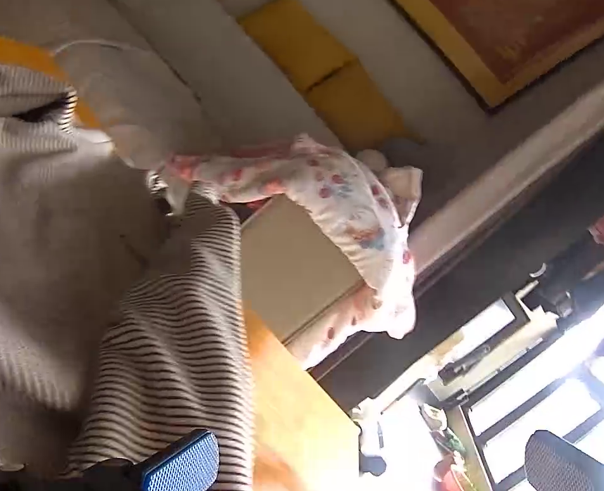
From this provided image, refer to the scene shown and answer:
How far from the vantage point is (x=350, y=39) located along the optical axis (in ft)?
5.53

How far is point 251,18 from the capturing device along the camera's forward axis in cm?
165.0

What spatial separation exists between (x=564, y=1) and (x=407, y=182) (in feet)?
4.37

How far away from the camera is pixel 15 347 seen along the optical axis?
181mm

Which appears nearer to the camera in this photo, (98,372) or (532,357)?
(98,372)

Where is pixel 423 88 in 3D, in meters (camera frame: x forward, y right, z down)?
(1.666, 0.430, -0.600)

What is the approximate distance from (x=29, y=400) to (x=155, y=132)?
3.013 feet

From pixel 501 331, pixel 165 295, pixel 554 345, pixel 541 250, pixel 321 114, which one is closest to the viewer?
pixel 165 295

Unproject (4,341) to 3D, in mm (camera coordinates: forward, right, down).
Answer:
(176, -133, 35)

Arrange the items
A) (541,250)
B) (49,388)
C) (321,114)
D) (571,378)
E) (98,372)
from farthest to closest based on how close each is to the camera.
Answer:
(571,378) > (321,114) > (541,250) > (98,372) > (49,388)

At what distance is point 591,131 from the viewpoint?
3.747 feet

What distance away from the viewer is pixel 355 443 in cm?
46.3

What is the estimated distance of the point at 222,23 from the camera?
5.235ft

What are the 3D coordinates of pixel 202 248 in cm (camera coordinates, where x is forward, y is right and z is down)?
(31.3, -6.7, 0.1)

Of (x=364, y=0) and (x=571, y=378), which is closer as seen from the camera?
(x=364, y=0)

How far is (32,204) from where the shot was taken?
288 mm

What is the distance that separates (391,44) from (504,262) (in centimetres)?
92.8

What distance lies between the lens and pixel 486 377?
3.92m

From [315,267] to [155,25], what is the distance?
1.24 meters

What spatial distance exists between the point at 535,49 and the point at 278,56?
980 millimetres

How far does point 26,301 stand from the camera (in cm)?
22.3

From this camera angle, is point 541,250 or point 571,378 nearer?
point 541,250

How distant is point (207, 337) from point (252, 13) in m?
1.69
